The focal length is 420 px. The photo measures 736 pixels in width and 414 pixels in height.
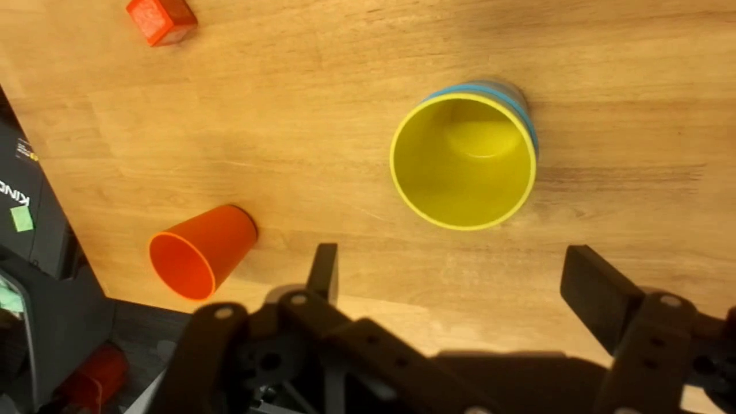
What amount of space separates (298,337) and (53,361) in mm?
2244

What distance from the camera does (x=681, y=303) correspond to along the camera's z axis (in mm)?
115

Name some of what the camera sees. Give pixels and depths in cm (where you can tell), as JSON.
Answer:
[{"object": "yellow cup", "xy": [464, 167], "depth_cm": 29.9}, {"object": "blue cup", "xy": [512, 99]}]

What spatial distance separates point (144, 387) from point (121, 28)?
2538mm

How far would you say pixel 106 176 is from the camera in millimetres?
508

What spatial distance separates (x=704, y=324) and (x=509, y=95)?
0.519 ft

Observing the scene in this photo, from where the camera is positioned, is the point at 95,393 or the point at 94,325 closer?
the point at 94,325

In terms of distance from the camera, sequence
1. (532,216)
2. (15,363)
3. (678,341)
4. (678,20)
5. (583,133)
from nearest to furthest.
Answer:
1. (678,341)
2. (678,20)
3. (583,133)
4. (532,216)
5. (15,363)

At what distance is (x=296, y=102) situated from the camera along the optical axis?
36.3cm

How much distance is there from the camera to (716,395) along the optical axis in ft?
0.373

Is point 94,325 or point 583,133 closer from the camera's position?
point 583,133

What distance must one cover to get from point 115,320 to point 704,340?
252.8cm

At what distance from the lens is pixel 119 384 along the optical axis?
2.339m

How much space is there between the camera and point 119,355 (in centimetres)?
227.1

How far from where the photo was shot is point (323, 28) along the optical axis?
32.4cm

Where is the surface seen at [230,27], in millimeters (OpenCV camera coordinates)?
(-117, -153, 354)

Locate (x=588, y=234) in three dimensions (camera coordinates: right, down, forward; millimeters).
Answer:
(165, 19, 319)

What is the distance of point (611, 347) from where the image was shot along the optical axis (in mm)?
130
